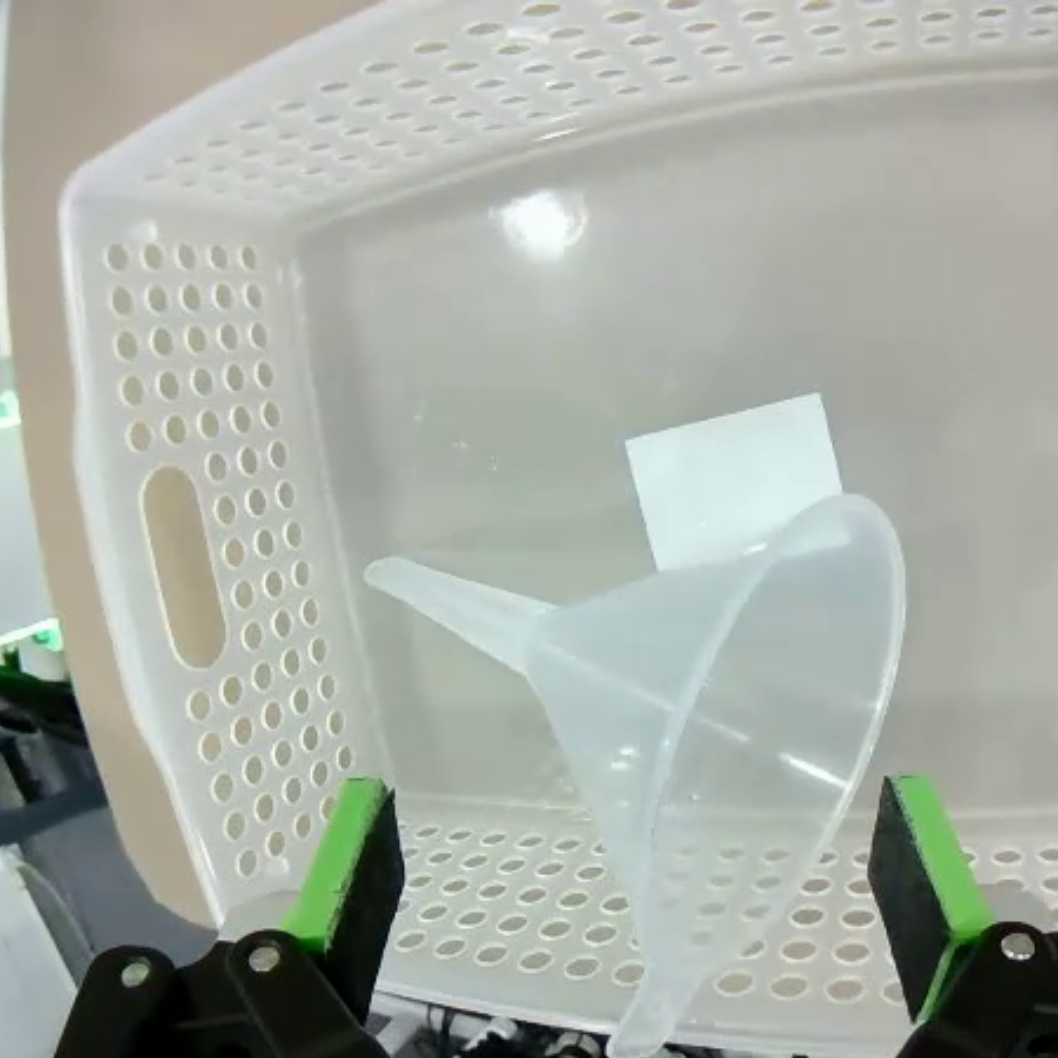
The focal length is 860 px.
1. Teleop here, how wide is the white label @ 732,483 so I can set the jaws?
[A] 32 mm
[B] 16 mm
A
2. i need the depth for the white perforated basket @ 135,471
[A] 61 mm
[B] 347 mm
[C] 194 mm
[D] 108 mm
C
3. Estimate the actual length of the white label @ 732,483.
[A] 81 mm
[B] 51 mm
B
